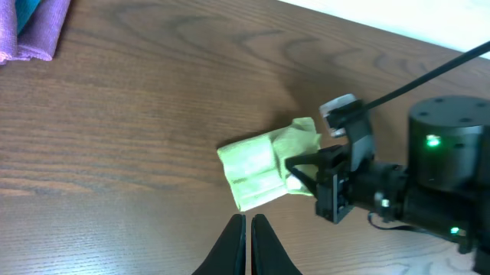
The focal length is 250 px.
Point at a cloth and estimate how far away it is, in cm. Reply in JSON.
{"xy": [261, 179], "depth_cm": 39.8}
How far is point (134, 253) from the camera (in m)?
0.323
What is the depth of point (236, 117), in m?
0.410
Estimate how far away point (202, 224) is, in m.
0.362
